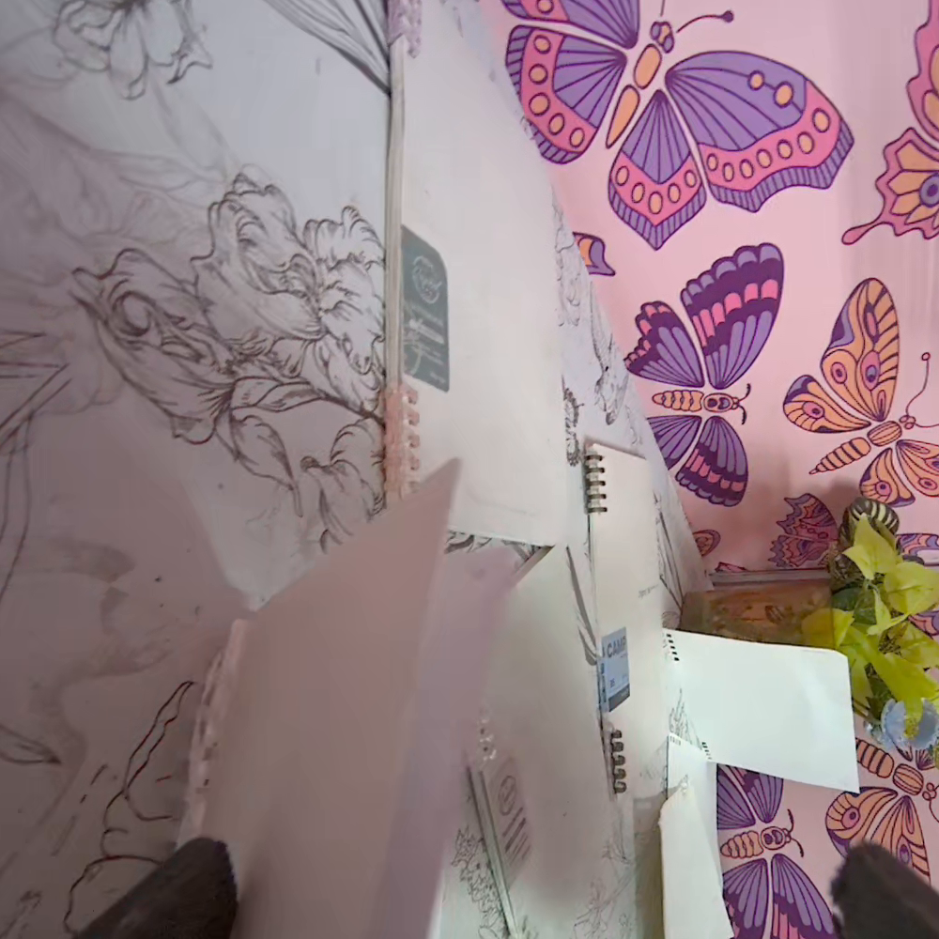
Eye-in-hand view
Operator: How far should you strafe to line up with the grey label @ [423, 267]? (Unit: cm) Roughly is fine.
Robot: left: 6cm
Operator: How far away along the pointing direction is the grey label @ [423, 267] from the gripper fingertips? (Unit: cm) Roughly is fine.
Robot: 25cm
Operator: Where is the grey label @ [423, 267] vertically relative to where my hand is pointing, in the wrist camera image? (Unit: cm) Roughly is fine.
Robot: up: 5cm
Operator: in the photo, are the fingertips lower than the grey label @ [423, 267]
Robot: yes
